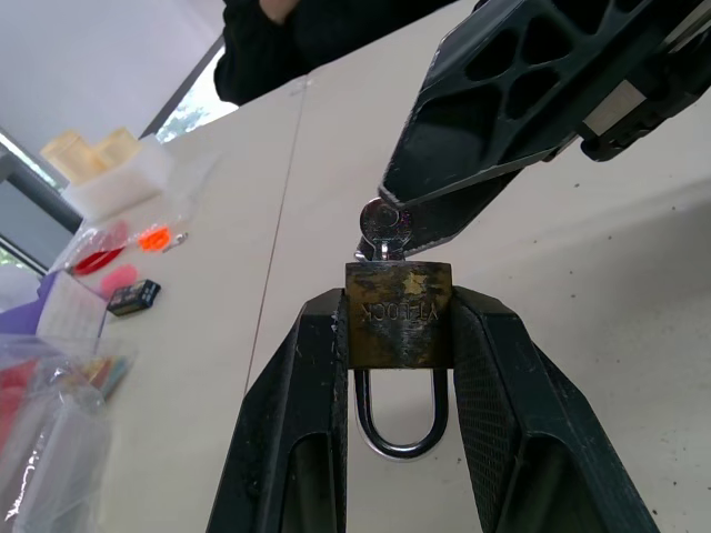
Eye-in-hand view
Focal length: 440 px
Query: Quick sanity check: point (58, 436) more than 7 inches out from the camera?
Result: Yes.
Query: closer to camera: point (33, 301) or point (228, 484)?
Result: Point (228, 484).
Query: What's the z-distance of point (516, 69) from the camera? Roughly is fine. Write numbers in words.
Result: Three inches.
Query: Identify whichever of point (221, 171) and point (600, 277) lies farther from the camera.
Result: Point (221, 171).
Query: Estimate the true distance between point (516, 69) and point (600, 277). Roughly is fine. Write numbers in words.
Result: Seven inches.
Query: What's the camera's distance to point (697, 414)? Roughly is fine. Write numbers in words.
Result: Six inches.
